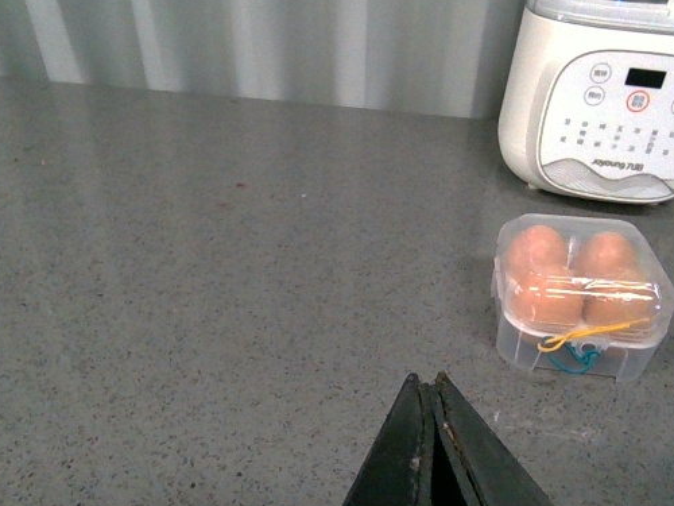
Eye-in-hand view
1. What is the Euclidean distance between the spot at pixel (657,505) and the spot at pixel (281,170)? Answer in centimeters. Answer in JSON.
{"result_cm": 45.3}
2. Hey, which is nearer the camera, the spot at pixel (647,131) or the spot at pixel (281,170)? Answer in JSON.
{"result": "spot at pixel (647,131)"}
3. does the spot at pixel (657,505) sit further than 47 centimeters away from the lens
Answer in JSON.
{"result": false}
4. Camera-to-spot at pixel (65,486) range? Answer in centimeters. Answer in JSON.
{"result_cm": 26.0}
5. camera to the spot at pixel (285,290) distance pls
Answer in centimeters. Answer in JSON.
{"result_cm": 39.8}
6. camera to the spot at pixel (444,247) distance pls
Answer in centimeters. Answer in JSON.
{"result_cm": 45.6}
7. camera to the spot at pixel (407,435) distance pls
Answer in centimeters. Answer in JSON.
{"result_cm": 7.8}
